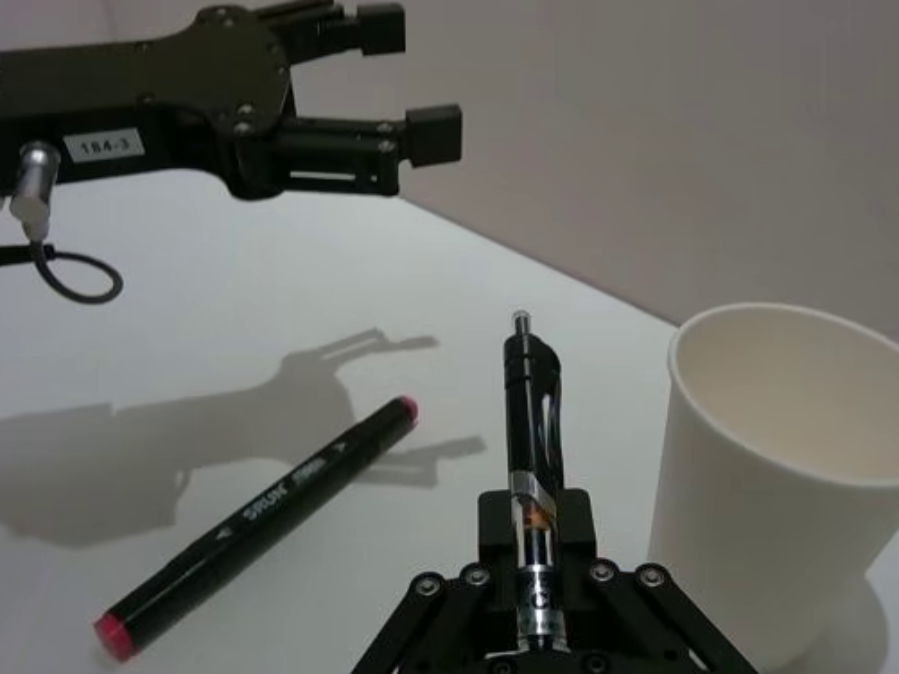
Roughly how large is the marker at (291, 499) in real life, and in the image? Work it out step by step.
Real size ≈ 15.5 cm
Edges: (102, 648), (414, 403)
Apparent size = sqrt((414 - 102)^2 + (648 - 403)^2) = 397 px
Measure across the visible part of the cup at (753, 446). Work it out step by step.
Real size ≈ 7.9 cm
Edges: (671, 380), (881, 548)
Apparent size = sqrt((881 - 671)^2 + (548 - 380)^2) = 269 px
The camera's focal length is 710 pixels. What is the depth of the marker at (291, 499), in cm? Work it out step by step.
Depth = focal length * real size / apparent size = 710 * 15.5 / 397 = 27.7 cm
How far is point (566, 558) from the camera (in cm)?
14.6
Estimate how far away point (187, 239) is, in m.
0.469
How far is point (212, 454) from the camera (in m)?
0.315
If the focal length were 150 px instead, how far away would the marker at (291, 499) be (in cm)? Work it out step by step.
Depth = focal length * real size / apparent size = 150 * 15.5 / 397 = 5.9 cm
